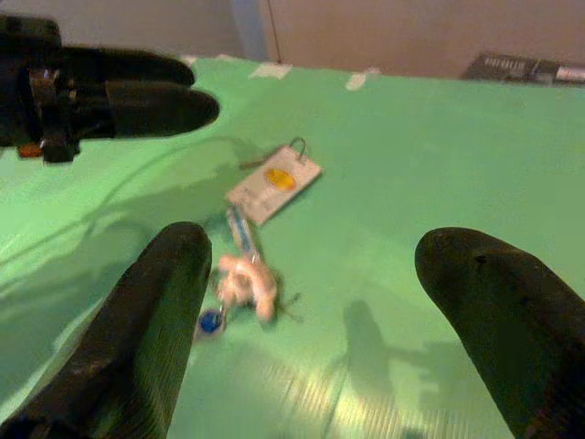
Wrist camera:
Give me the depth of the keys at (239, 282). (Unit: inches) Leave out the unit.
9.8

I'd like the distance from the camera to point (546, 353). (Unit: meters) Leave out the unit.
0.061

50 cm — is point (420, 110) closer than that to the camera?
yes

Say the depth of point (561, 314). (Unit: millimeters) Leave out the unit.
62

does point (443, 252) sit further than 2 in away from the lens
yes

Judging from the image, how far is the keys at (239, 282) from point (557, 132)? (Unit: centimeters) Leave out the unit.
28.8

